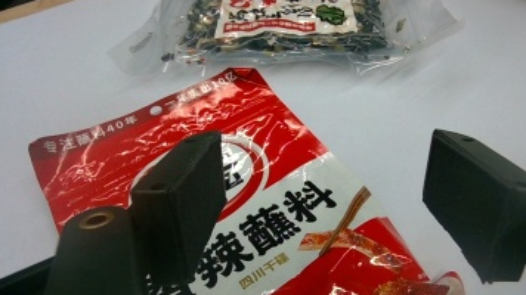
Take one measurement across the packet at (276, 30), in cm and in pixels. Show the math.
Real span ≈ 26.9 cm
Edge pixels: (136, 31), (451, 29)
Span in the image = sqrt((451 - 136)^2 + (31 - 29)^2) = 315 px
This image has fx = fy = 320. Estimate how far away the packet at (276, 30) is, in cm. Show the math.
Depth = focal length * real span / span in the image = 320 * 26.9 / 315 = 27.3 cm
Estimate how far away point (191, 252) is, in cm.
8.1
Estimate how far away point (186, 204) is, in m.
0.080
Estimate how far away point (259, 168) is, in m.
0.203
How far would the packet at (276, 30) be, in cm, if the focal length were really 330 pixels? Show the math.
Depth = focal length * real span / span in the image = 330 * 26.9 / 315 = 28.2 cm
